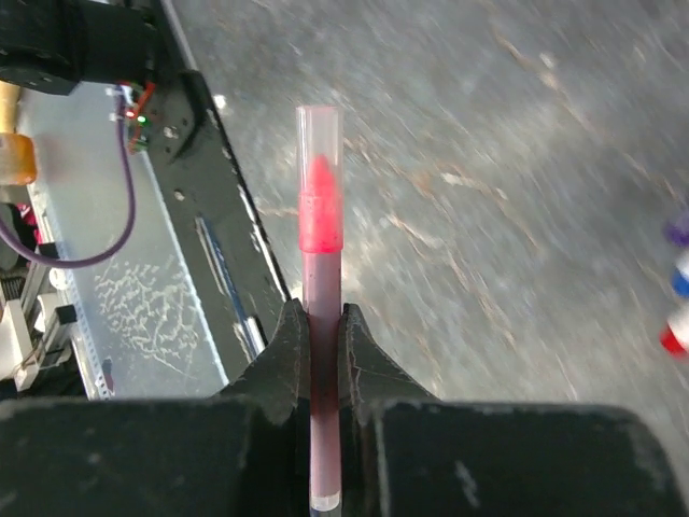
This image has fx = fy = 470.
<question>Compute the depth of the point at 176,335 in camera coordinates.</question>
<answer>I'd say 462 millimeters.</answer>
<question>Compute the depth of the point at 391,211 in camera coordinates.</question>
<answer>I'd say 255 millimeters.</answer>
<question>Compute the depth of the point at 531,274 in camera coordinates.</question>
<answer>I'd say 206 millimeters.</answer>
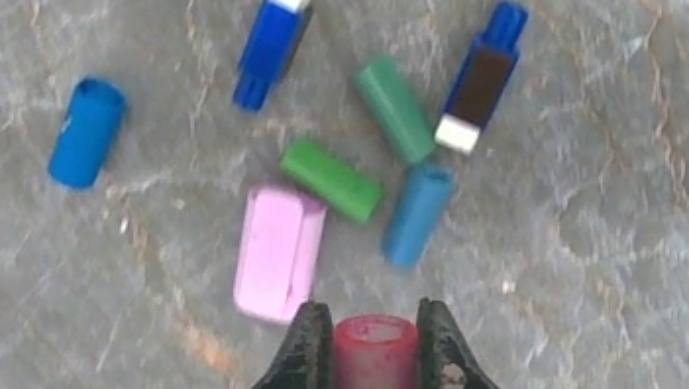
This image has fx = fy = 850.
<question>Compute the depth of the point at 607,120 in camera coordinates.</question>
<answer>I'd say 232 millimeters.</answer>
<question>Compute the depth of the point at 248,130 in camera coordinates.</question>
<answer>I'd say 258 millimeters.</answer>
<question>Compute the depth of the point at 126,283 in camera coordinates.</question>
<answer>I'd say 288 millimeters.</answer>
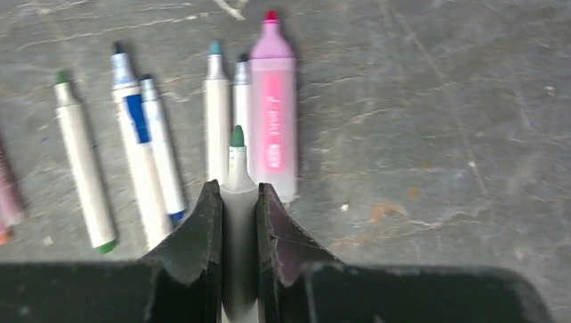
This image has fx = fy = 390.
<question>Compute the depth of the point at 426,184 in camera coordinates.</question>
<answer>I'd say 225 millimeters.</answer>
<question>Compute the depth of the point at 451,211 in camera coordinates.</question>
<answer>I'd say 228 millimeters.</answer>
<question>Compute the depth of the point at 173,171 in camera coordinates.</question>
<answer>I'd say 220 millimeters.</answer>
